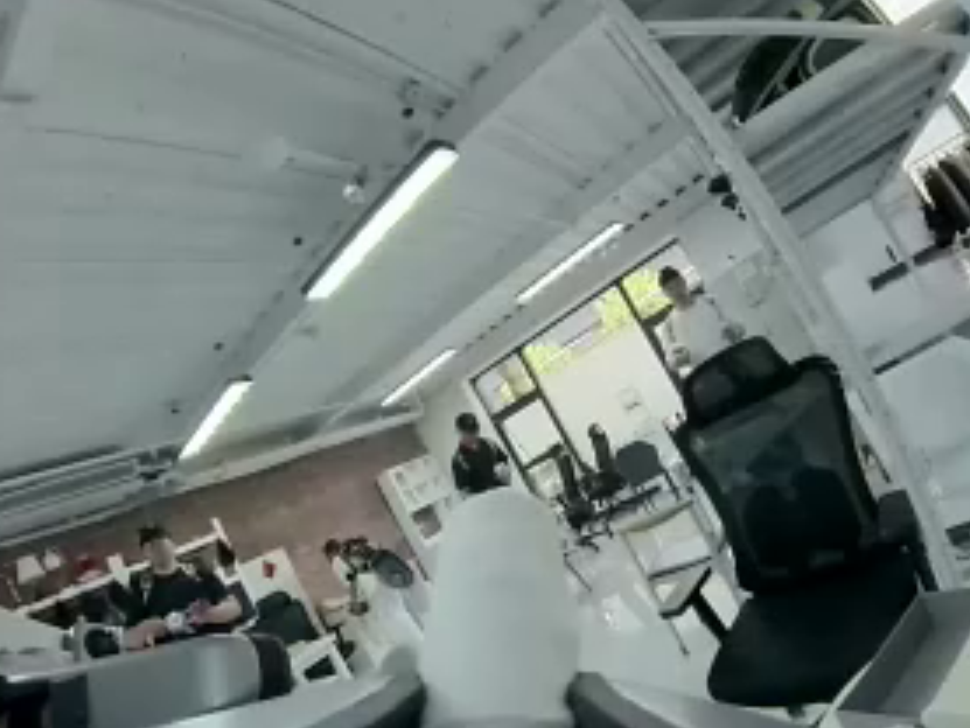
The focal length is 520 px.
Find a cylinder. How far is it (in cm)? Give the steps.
Location: (492, 638)
Endpoints: (418, 659), (579, 659)
Span in pixels = 579 - 418 = 161 px
True span ≈ 3.3 cm
Distance from the camera = focal length × true span / span in pixels = 520 × 3.3 / 161 = 10.7 cm
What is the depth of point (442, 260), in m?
4.41
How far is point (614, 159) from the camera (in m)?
4.20
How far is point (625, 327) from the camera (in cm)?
523.1
